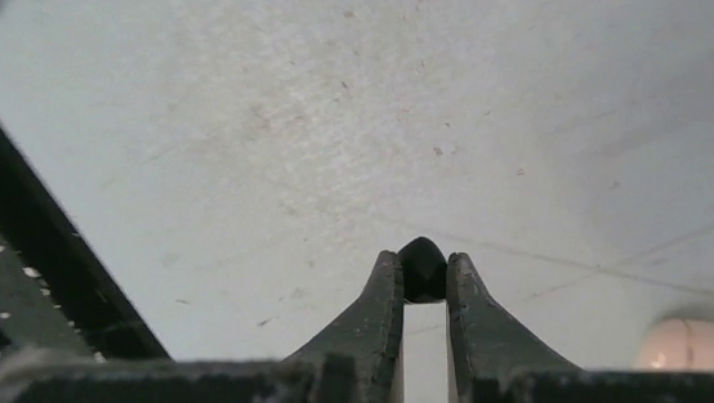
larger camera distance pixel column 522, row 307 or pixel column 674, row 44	pixel column 522, row 307
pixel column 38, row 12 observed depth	23.1 centimetres
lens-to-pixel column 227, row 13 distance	21.3 centimetres
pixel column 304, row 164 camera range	23.0 centimetres
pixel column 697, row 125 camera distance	18.8 centimetres
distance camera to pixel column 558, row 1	18.4 centimetres
